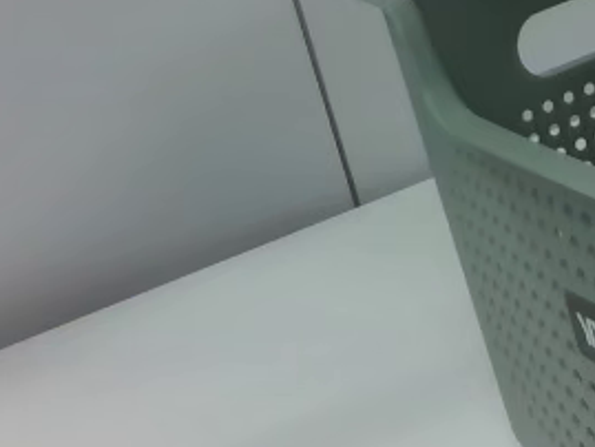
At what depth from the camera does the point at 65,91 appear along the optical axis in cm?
83.3

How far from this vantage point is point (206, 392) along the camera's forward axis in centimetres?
69.1

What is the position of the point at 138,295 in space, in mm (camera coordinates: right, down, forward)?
(-102, 46, 881)

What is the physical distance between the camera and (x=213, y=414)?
2.179 ft

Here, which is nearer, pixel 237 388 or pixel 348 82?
pixel 237 388

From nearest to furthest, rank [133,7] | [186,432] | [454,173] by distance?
[454,173] < [186,432] < [133,7]

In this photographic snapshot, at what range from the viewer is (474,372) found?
24.36 inches

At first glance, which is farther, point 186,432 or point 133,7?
point 133,7

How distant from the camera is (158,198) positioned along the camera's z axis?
866 mm

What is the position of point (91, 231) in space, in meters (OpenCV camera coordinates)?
(-0.130, 0.004, 0.864)

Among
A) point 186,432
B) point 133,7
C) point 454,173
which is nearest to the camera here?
point 454,173

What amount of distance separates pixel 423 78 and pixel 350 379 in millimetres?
253

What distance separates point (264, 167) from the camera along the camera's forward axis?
2.863ft

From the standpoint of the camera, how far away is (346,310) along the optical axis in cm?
72.9

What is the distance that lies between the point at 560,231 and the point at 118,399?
0.386 meters

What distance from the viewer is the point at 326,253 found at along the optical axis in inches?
32.02

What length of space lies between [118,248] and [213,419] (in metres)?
0.238

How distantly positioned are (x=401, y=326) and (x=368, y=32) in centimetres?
24.6

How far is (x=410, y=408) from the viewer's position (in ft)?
1.991

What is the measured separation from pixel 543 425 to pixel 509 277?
0.216 ft

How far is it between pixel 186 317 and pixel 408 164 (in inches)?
7.69

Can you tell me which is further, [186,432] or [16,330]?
[16,330]

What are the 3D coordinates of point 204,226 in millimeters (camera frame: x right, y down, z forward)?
(-60, 2, 878)
